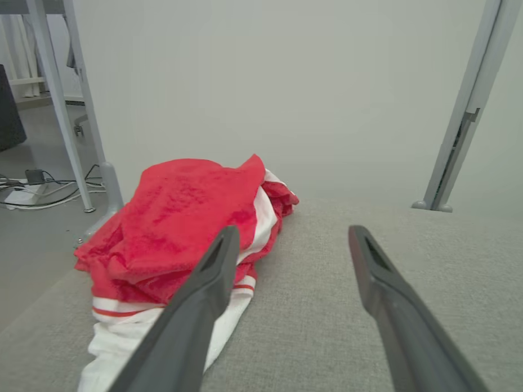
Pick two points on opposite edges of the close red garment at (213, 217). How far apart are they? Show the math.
Actual span ≈ 23.1 cm
Edge pixels: (78, 260), (291, 193)
Span in pixels = √((291 - 78)² + (260 - 193)²) = 223 px
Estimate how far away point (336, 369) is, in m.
0.194
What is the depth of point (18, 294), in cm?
69.4
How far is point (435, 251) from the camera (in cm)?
32.7
